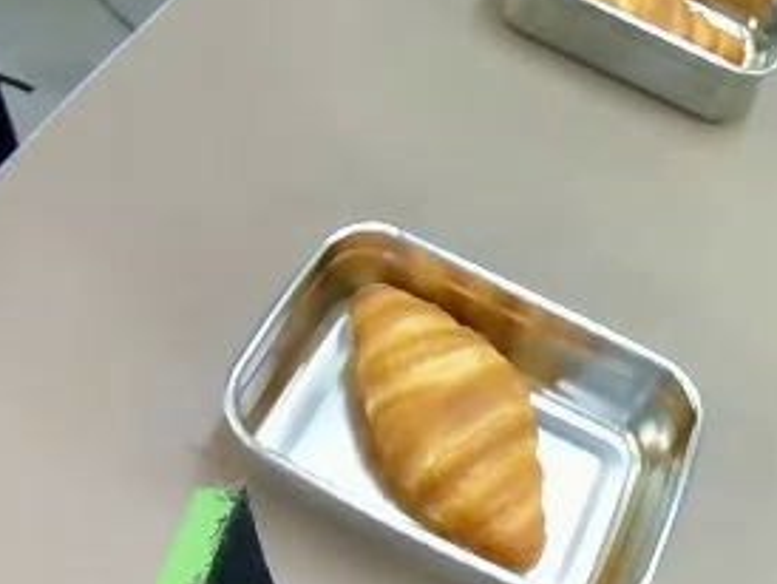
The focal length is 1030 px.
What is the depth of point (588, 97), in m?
0.63
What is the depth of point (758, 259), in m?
0.59
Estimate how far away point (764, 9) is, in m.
0.69
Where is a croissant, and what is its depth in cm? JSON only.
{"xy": [446, 406], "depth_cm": 42.3}
